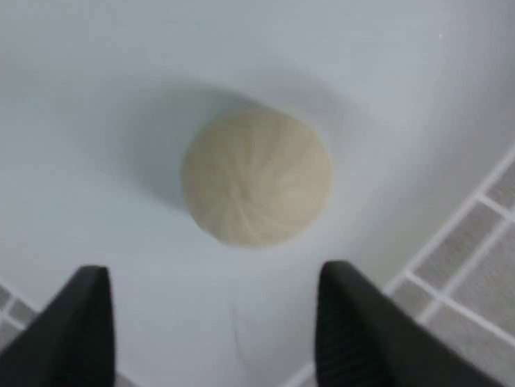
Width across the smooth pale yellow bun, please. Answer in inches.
2.0 inches
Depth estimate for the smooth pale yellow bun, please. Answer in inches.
8.1 inches
